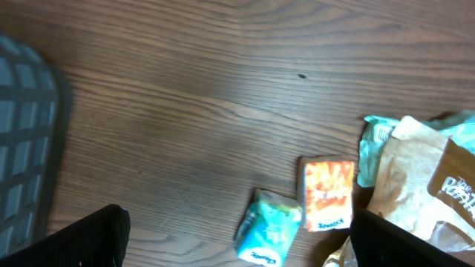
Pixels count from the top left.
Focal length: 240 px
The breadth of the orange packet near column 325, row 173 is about 0.054 m.
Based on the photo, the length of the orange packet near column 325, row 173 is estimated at 0.076 m.
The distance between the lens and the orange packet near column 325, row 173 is 0.244 m.
